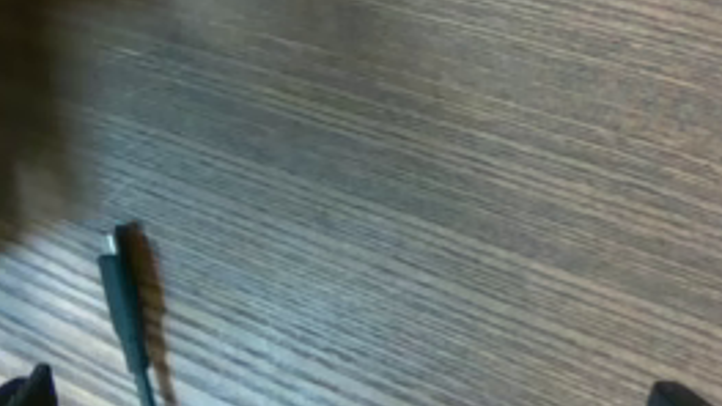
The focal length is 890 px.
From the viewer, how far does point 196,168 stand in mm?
240

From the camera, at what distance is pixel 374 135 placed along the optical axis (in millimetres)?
215

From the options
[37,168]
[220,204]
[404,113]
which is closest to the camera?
[404,113]

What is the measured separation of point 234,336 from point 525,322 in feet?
0.267

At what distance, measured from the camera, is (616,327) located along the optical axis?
0.202 m

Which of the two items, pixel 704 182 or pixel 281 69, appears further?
pixel 281 69

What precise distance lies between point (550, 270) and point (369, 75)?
6.2 cm

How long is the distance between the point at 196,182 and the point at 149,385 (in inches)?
2.45

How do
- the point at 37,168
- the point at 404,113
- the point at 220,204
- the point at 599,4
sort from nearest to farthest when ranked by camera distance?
the point at 599,4 < the point at 404,113 < the point at 220,204 < the point at 37,168

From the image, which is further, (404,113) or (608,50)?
(404,113)

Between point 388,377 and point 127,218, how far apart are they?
0.086m

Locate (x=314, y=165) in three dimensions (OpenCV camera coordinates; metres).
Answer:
(-0.012, -0.010, 0.224)

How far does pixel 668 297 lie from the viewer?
19.6 centimetres

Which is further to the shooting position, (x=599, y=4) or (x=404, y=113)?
(x=404, y=113)

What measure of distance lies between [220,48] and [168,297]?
0.073m

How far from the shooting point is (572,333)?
206 millimetres

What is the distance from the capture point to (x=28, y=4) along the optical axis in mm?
252

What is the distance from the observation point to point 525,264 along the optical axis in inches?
8.15

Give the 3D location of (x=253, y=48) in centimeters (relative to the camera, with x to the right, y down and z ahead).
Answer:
(-2.7, -4.0, 22.4)

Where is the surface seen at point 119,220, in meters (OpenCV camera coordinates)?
(-0.069, 0.005, 0.255)

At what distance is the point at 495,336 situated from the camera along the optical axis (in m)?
0.214

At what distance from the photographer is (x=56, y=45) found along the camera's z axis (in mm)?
251

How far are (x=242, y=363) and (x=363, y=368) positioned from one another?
0.119 ft
